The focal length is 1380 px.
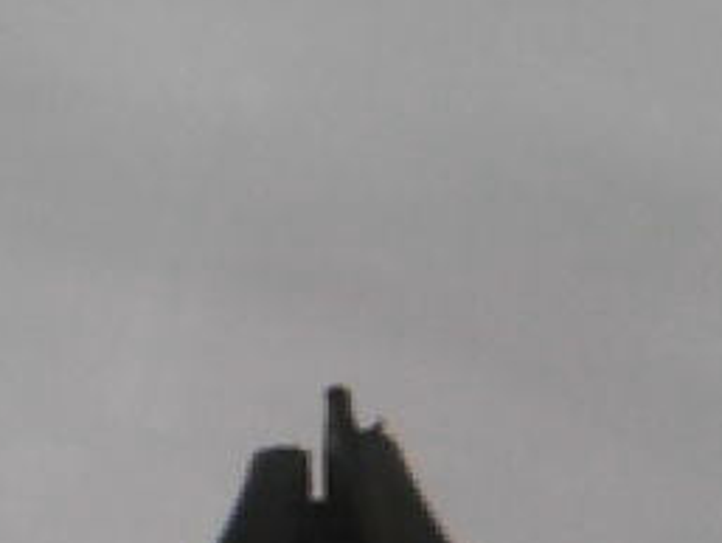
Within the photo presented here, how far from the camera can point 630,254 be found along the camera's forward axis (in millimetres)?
315

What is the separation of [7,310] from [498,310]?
0.417 feet

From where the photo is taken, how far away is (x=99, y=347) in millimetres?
352

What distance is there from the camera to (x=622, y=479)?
328 millimetres

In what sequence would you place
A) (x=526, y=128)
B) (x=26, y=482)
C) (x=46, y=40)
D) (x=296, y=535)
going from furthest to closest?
(x=26, y=482) > (x=46, y=40) > (x=526, y=128) > (x=296, y=535)

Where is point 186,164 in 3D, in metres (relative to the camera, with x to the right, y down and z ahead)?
(-0.043, -0.026, 0.335)

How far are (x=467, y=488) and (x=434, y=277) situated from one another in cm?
5.2

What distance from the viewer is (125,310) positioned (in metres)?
0.35

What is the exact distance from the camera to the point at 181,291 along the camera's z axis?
13.51 inches

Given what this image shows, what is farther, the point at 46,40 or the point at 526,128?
the point at 46,40

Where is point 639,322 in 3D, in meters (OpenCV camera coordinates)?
(0.063, 0.011, 0.318)

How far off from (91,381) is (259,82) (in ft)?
0.30

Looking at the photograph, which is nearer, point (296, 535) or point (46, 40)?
point (296, 535)

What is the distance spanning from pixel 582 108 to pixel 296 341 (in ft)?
0.29

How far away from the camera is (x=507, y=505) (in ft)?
1.10

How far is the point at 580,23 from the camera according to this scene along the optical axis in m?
0.31

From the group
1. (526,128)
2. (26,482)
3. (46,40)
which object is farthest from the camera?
(26,482)

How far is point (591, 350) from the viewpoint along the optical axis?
1.059ft

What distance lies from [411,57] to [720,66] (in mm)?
68

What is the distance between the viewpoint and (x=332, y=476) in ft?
0.36

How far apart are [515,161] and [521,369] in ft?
0.16

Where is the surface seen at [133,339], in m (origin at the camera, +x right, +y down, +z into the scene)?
(-0.057, 0.017, 0.349)
